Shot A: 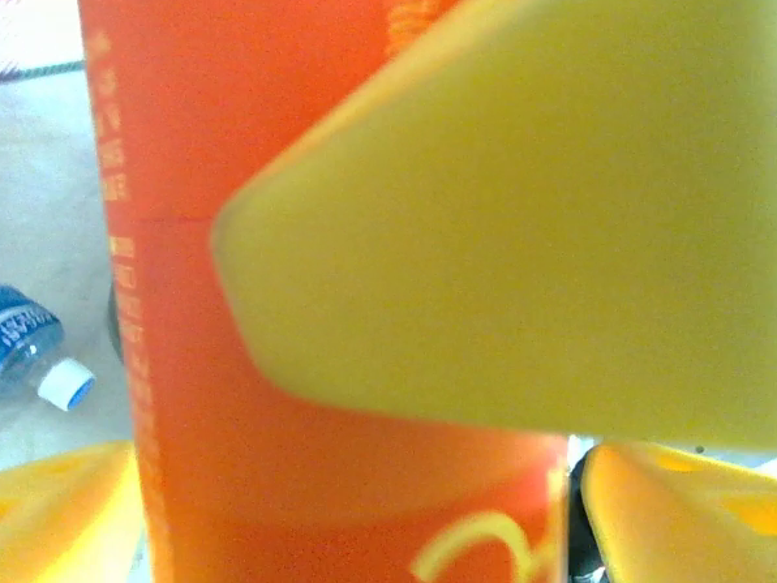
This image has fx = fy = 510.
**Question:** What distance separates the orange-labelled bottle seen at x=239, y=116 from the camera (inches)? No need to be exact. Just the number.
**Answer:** 2

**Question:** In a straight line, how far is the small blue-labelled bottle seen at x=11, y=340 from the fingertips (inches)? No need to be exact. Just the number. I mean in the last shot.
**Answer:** 13

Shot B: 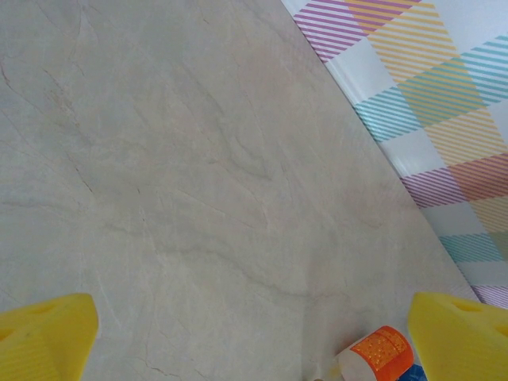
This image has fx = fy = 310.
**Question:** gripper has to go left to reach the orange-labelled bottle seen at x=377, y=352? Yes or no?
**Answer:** No.

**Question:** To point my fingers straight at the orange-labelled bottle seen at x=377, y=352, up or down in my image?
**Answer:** down

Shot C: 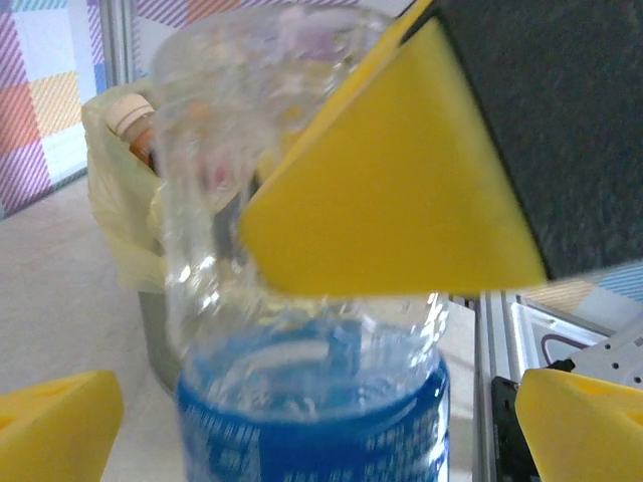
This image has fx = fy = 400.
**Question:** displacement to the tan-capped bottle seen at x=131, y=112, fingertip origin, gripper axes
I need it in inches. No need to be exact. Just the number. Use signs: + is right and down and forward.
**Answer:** (-5, -1, 9)

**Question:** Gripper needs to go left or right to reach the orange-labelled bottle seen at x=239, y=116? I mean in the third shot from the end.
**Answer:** left

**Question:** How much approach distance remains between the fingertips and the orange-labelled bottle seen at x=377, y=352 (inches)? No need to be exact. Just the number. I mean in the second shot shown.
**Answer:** 7

